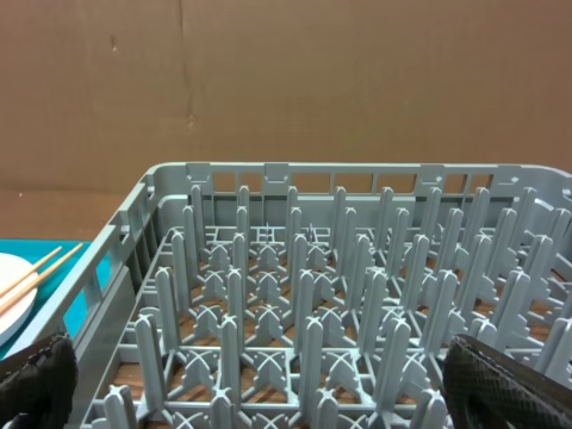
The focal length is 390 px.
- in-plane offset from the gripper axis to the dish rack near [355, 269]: Right: 83 mm / down: 113 mm
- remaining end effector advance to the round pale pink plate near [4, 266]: 264 mm
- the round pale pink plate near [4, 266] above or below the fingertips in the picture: Above
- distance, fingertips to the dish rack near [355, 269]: 255 mm
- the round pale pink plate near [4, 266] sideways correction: Left: 265 mm
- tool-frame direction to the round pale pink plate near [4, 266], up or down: Down
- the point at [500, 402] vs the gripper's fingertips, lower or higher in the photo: Lower
